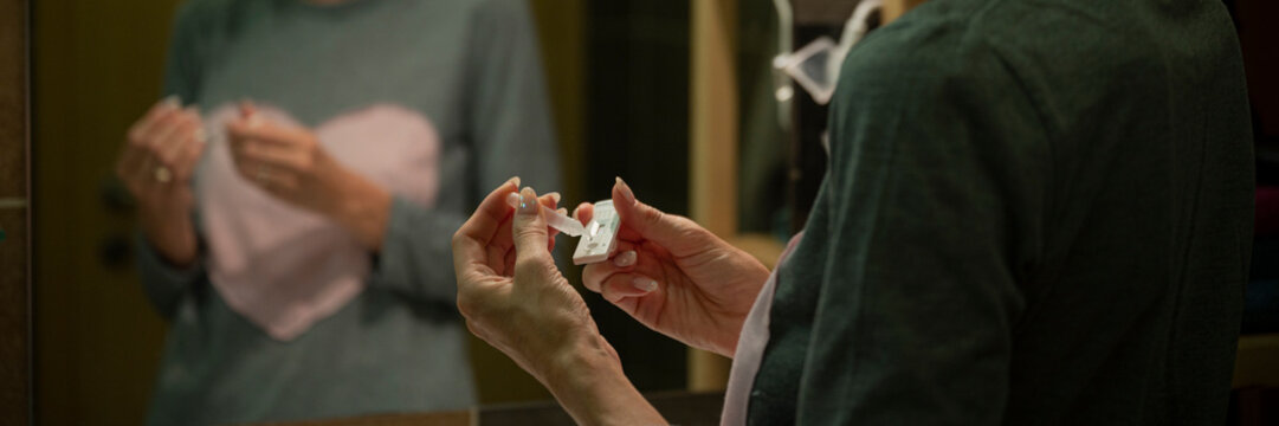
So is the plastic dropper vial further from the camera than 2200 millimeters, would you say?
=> nope
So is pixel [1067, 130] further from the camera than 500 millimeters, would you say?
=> yep
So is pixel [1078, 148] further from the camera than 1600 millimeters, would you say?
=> nope
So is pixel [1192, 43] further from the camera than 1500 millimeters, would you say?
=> nope
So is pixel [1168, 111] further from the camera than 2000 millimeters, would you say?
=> nope
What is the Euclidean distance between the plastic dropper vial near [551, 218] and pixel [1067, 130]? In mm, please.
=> 338
